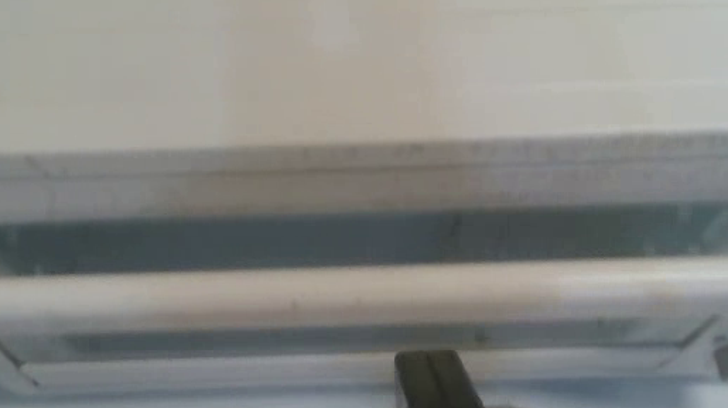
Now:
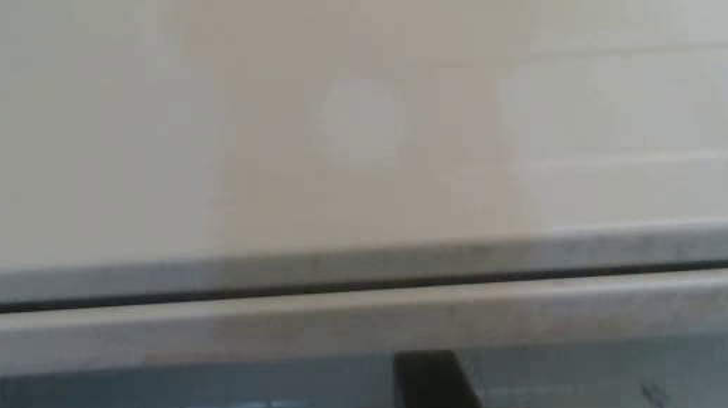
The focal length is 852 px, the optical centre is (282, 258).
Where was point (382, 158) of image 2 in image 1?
[354, 86]
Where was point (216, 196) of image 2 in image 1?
[241, 109]
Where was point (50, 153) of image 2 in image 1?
[127, 76]
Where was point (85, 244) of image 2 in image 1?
[153, 139]
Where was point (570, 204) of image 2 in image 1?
[478, 120]
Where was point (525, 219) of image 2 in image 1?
[447, 130]
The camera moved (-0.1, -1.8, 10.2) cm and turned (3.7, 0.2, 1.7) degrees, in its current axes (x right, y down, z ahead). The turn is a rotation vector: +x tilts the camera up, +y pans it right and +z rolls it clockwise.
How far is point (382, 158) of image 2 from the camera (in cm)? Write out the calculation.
In image 1: (354, 86)
Lens distortion: small
Corrected for the turn = (354, 86) rotated by (-3.7, -0.2, -1.7) degrees = (346, 141)
Parallax in x = 346 - 382 = -36 px
Pixels from centre = 346 - 282 = 64 px
Depth = (focal length * move right - pixels from centre * move ahead) / parallax = (852 * (-0.1) - 64 * 10.2) / (-36) = (-85.2 - 652.8) / (-36) = -738 / (-36) = 20.5 cm
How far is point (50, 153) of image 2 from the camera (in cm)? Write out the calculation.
In image 1: (127, 76)
Lens distortion: small
Corrected for the turn = (127, 76) rotated by (-3.7, -0.2, -1.7) degrees = (121, 137)
Parallax in x = 121 - 50 = 71 px
Pixels from centre = 121 - 282 = -161 px
Depth = (focal length * move right - pixels from centre * move ahead) / parallax = (852 * (-0.1) - (-161) * 10.2) / 71 = (-85.2 - (-1642.2)) / 71 = 1557 / 71 = 21.9 cm
